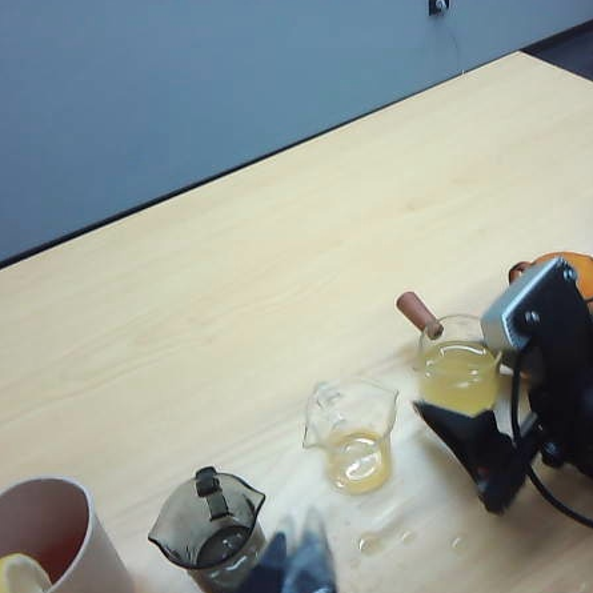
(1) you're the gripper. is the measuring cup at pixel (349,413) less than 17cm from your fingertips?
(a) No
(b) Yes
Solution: (a)
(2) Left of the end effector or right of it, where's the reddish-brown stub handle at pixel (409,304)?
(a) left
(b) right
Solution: (b)
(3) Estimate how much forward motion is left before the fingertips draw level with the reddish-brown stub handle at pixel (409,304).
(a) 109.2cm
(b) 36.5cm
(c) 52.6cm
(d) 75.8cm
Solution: (b)
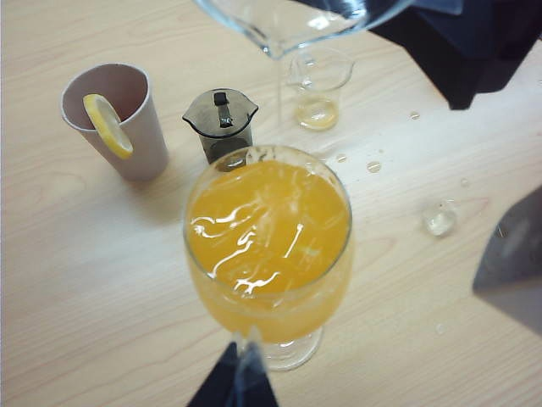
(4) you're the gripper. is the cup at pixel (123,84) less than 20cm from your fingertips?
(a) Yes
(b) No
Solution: (b)
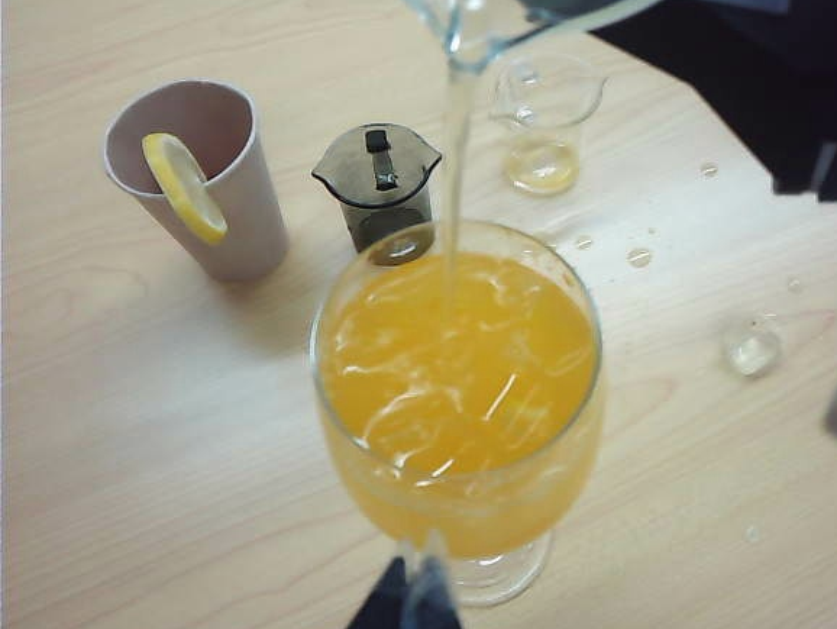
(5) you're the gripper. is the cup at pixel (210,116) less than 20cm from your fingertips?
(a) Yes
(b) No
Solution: (b)
